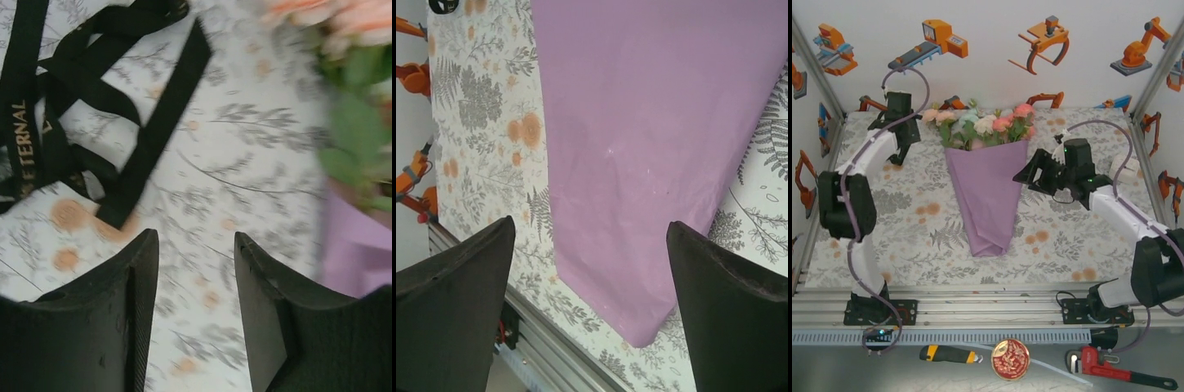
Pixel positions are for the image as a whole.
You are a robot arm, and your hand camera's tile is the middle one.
### From the wrist camera view, is the paper at (661, 133) on the gripper's left side?
nope

### Moving forward 8 cm along where it's aimed, does the hand stay short of the paper at (661, 133)?
yep

